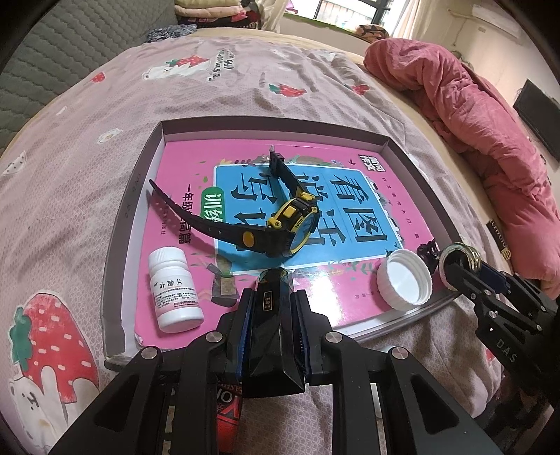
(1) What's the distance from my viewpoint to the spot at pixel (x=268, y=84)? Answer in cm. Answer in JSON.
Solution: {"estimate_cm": 32.8}
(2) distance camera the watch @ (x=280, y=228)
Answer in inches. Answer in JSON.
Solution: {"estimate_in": 5.0}
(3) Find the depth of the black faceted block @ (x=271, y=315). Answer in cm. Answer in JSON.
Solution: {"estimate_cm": 9.6}
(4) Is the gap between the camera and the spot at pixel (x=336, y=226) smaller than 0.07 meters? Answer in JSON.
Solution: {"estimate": false}
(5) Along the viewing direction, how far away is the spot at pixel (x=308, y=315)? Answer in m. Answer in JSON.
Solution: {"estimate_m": 0.091}
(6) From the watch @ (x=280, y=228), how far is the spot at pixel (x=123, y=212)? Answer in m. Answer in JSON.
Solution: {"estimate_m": 0.111}
